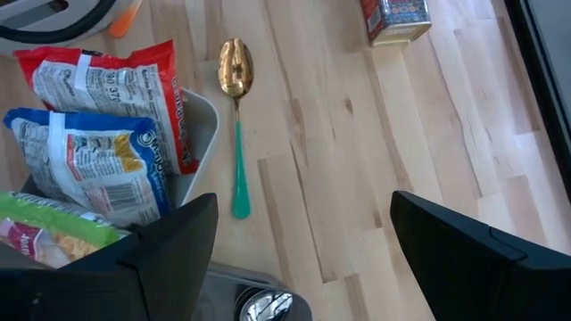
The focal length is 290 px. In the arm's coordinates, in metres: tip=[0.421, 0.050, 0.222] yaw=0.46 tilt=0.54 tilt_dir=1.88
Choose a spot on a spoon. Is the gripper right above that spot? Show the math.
Spoon: pixel (235, 63)
Spot straight below the gripper: (276, 208)
Offset right in the picture ≈ -0.048 m
Offset up in the picture ≈ 0.158 m
Picture right, in the arm's axes = (cos(yaw), sin(yaw)) = (cos(0.46), sin(0.46)) = (0.896, 0.444)
Picture up, in the arm's axes = (-sin(yaw), cos(yaw)) = (-0.444, 0.896)
Move = offset right × picture right + offset up × picture up = -0.048 × (0.896, 0.444) + 0.158 × (-0.444, 0.896) = (-0.113, 0.120) m
Goal = tip + move = (0.421, 0.050) + (-0.113, 0.120) = (0.308, 0.170) m
Length of the move = √((-0.113)² + 0.120²) = 0.165 m
Lined up (within 0.02 m)? 0.165 ≥ 0.02, so no
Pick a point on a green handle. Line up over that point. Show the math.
Green handle: pixel (241, 206)
Spot straight below the gripper: (276, 208)
Offset right in the picture ≈ -0.039 m
Offset up in the picture ≈ 0.003 m
Picture right, in the arm's axes = (cos(yaw), sin(yaw)) = (cos(0.46), sin(0.46)) = (0.896, 0.444)
Picture up, in the arm's axes = (-sin(yaw), cos(yaw)) = (-0.444, 0.896)
Move = offset right × picture right + offset up × picture up = -0.039 × (0.896, 0.444) + 0.003 × (-0.444, 0.896) = (-0.036, -0.015) m
Goal = tip + move = (0.421, 0.050) + (-0.036, -0.015) = (0.385, 0.035) m
Length of the move = √((-0.036)² + (-0.015)²) = 0.039 m
Lined up already (within 0.02 m)? 0.039 ≥ 0.02, so no
